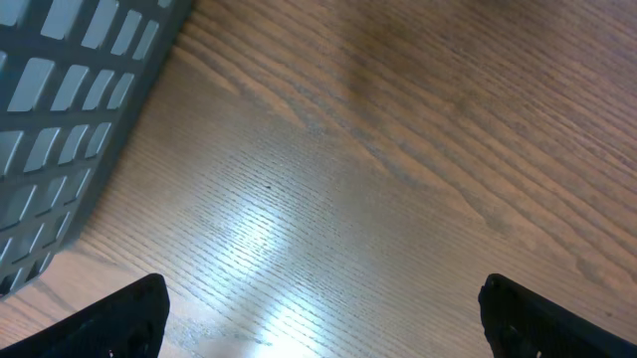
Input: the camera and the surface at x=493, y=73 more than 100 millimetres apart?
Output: Yes.
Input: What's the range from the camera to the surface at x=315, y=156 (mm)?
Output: 259
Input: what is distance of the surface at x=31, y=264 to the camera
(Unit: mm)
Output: 222
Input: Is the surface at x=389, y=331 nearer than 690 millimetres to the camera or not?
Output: Yes.
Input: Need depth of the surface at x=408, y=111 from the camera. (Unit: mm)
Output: 248
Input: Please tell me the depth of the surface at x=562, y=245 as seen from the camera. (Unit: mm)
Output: 258
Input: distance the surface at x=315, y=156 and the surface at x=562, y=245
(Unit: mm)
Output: 212
